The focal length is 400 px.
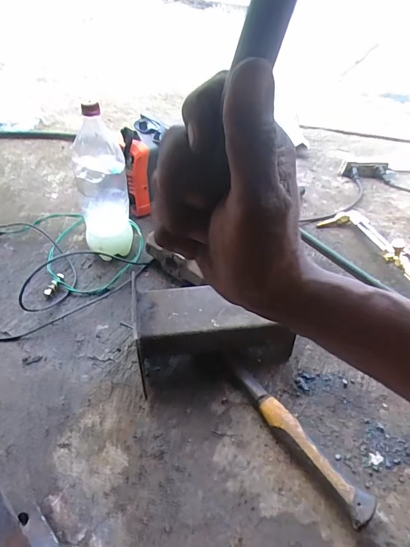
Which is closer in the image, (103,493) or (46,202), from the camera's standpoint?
(103,493)

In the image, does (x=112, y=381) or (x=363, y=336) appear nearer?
(x=363, y=336)

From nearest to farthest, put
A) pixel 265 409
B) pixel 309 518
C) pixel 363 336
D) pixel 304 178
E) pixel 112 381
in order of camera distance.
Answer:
pixel 363 336, pixel 309 518, pixel 265 409, pixel 112 381, pixel 304 178

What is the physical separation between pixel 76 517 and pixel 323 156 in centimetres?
112.0

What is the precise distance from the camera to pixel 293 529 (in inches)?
18.70

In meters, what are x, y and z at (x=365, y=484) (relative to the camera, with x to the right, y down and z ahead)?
(0.201, 0.264, 0.507)

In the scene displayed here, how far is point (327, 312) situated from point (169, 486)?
1.256 feet

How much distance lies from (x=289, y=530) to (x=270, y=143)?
1.532 ft

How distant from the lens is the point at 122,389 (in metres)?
0.608

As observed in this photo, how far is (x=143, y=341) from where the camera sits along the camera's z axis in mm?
555

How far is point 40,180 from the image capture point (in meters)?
1.018

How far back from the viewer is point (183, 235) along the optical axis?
0.228 meters

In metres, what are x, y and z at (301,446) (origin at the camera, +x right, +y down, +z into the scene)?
(0.121, 0.218, 0.511)

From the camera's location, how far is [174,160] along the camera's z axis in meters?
0.210

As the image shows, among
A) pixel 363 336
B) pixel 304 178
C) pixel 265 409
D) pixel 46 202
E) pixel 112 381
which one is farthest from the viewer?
pixel 304 178

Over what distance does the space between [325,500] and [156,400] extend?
258 mm

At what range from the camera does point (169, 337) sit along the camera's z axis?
0.562m

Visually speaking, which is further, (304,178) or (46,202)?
(304,178)

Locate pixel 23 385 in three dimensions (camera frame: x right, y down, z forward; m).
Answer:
(-0.271, 0.168, 0.606)

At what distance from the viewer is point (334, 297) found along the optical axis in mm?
238

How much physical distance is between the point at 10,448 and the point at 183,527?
25.0 centimetres

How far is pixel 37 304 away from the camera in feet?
2.357

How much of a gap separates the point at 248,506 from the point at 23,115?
1.261m
